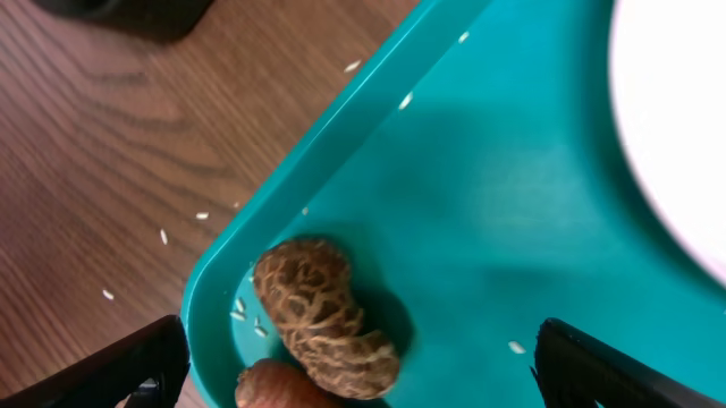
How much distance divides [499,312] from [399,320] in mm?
39

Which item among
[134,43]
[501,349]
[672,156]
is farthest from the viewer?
[134,43]

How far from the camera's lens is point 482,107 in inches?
5.53

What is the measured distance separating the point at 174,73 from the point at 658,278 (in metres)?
0.214

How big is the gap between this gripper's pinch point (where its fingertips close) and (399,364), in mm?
52

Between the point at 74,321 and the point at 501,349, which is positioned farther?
the point at 74,321

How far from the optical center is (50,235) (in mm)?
183

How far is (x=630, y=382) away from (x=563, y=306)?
82 mm

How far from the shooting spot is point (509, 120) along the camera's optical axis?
0.456 ft

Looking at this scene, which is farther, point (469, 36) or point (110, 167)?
point (110, 167)

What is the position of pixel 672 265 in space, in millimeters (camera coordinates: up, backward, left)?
(-23, -130, -112)

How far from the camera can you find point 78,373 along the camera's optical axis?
6.4 cm

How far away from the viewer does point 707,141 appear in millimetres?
121

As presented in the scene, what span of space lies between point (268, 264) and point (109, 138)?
0.109m

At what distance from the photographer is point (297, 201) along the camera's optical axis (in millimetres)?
152

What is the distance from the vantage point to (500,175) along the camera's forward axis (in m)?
0.140

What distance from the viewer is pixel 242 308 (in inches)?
6.38

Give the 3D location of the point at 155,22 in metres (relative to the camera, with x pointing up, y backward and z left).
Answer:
(0.075, -0.152, 0.085)

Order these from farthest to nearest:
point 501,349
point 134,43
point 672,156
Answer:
point 134,43 → point 501,349 → point 672,156

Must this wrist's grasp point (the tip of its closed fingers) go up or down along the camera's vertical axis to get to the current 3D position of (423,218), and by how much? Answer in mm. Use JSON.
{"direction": "up", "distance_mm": 28}

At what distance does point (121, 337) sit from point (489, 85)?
0.667 ft

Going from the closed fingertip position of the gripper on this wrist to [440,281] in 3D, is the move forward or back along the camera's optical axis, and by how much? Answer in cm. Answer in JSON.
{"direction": "forward", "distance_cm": 5.2}

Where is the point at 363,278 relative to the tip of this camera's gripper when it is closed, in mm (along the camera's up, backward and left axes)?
(3, -58, -2)

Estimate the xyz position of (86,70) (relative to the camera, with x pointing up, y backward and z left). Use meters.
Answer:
(0.063, -0.175, 0.131)

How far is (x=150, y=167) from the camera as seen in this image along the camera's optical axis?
0.560ft

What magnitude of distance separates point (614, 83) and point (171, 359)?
152 mm

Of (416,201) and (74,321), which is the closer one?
(416,201)
